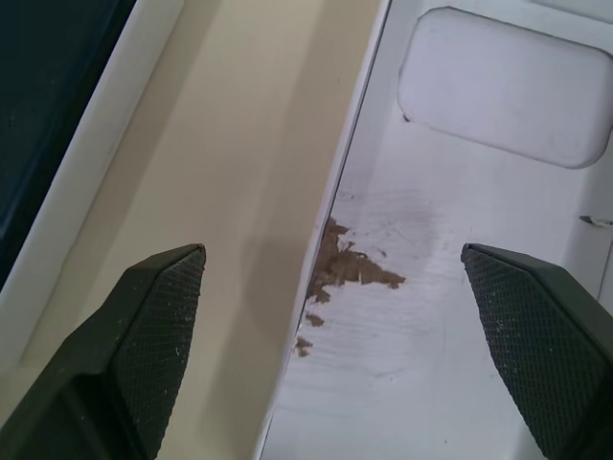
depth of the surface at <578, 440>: 0.06 meters
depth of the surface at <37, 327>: 0.13 meters
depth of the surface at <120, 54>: 0.11 meters
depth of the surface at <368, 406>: 0.13 meters
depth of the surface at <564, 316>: 0.07 meters
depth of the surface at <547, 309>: 0.07 meters
